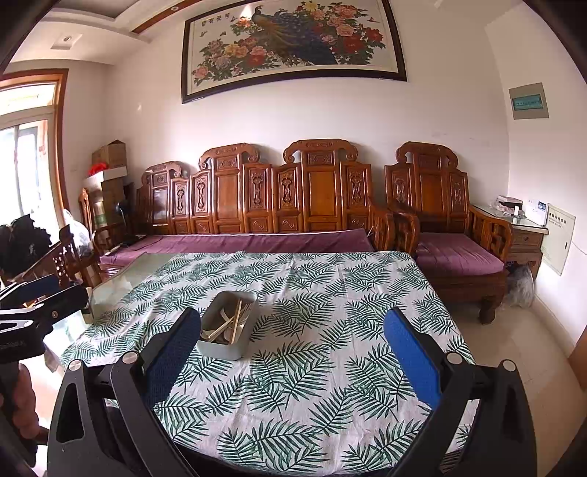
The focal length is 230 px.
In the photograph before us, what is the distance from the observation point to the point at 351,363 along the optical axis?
16.76 inches

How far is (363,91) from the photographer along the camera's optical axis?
128.4 centimetres

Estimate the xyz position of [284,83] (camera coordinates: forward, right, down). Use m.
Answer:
(1.353, -0.054, -1.216)

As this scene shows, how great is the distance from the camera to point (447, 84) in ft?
3.607

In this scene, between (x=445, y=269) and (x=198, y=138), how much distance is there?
1.959 m

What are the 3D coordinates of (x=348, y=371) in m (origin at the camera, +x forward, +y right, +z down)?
(0.407, 0.116, 0.254)

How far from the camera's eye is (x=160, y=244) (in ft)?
5.059

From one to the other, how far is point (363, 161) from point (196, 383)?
1.587 metres

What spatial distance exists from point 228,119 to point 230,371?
67.63 inches

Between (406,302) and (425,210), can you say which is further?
(425,210)

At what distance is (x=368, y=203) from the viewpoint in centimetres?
145.9

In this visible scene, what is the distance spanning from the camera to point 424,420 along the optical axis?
10.21 inches

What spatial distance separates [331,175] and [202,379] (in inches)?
56.16

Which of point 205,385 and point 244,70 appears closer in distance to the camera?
point 205,385

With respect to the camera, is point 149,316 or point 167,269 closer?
point 149,316

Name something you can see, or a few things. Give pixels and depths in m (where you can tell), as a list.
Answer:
- armchair (451, 253): 1.021 m
- side cabinet (524, 235)

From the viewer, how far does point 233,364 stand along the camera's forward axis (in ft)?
1.442

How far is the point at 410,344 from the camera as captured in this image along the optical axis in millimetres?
88
